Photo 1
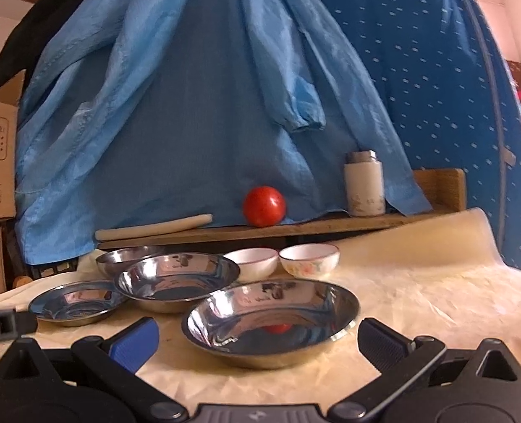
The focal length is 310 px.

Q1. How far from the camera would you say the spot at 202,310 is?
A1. 29.3 cm.

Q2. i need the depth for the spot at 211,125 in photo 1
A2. 56.7 cm.

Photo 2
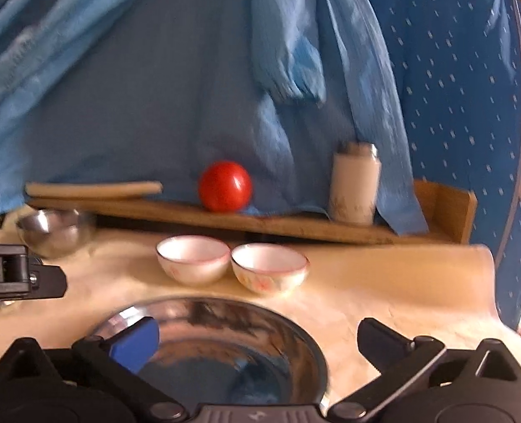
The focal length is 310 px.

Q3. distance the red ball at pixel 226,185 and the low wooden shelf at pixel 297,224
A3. 10.0 cm.

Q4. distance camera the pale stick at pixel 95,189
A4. 41.8 cm.

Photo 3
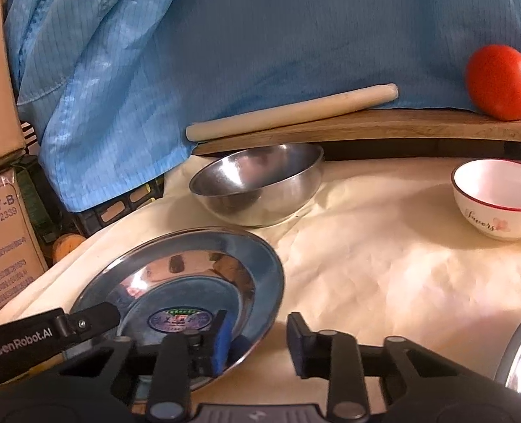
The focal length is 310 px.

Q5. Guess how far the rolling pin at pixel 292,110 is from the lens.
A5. 30.0 cm.

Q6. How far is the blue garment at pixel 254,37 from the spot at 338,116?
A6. 12.6 cm.

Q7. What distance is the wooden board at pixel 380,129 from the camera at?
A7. 25.2 cm.

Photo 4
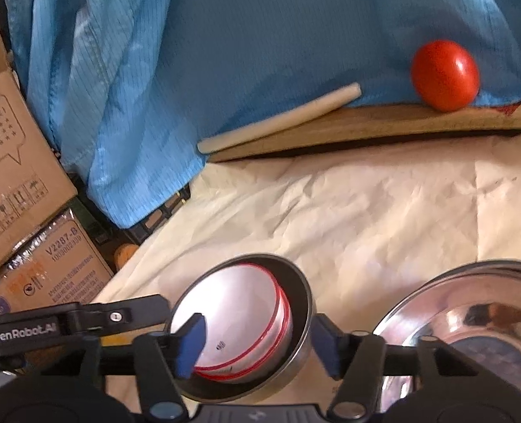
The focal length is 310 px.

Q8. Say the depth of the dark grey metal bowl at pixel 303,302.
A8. 18.6 cm.

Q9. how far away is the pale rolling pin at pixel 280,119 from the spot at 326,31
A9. 12.6 cm.

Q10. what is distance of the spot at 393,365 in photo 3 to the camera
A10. 7.0 cm.

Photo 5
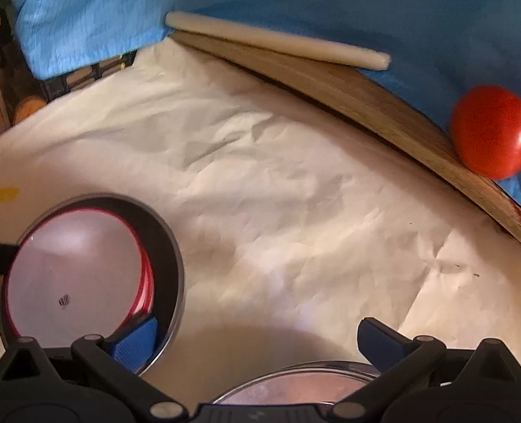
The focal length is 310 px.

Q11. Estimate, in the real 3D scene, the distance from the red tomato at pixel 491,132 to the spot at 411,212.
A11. 10.3 cm.

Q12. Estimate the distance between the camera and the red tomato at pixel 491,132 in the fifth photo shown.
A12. 16.3 cm.

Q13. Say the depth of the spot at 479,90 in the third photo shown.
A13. 19.7 cm.

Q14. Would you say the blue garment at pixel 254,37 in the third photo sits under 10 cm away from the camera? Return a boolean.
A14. False

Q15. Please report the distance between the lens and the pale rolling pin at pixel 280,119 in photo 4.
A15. 37.2 cm.

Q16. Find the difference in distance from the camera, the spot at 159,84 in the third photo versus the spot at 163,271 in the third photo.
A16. 11.2 cm.

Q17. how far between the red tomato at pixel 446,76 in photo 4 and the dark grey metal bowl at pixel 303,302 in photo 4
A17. 23.2 cm.

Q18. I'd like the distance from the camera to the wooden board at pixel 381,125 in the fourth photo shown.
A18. 29.0 cm.

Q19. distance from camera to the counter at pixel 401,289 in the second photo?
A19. 34.0 cm.

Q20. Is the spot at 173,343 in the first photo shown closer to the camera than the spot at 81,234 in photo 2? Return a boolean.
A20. True

